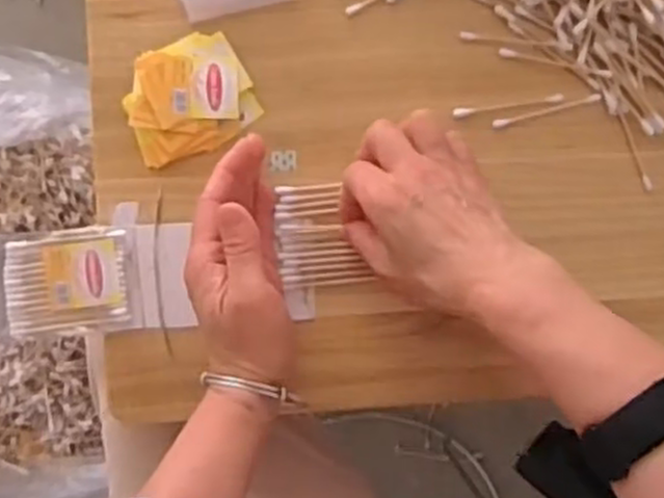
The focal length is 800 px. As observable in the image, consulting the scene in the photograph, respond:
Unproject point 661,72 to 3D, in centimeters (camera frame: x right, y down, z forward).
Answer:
(20.0, -10.7, 47.9)

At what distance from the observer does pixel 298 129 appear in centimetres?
48.4

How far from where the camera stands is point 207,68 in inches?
18.64

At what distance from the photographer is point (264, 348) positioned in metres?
0.41

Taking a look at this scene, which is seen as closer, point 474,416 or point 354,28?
point 354,28

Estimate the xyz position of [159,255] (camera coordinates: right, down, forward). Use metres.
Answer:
(-0.101, 0.004, 0.482)

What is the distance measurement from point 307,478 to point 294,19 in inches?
11.14

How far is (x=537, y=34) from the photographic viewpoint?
0.48 metres

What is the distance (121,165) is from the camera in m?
0.48

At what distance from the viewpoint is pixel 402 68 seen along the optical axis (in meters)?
0.48

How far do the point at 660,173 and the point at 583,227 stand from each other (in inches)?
2.23

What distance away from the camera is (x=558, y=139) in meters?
0.48

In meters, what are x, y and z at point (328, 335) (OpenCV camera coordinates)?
(-0.001, 0.052, 0.483)

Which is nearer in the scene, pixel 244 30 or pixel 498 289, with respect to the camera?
pixel 498 289

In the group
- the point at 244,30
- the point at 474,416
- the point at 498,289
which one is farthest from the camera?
the point at 474,416

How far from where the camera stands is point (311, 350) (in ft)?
1.58

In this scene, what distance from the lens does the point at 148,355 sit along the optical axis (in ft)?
1.58

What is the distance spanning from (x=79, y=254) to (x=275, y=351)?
138 millimetres

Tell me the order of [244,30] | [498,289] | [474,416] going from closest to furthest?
[498,289], [244,30], [474,416]

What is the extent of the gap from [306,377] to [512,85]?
215 mm

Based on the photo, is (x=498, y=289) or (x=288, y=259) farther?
(x=288, y=259)

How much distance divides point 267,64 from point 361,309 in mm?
155

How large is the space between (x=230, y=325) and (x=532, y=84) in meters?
0.23
